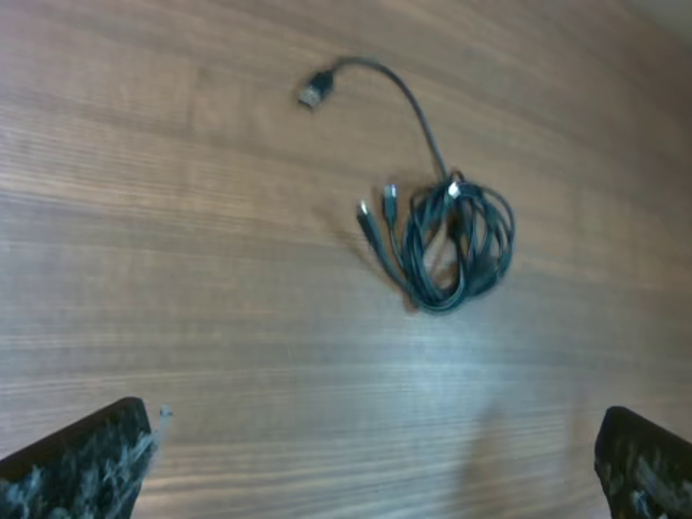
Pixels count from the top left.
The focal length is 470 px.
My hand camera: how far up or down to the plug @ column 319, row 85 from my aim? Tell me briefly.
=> Target offset 3.9cm up.
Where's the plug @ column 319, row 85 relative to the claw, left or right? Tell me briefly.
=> left
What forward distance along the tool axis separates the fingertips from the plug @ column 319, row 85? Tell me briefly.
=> 27.3cm ahead.
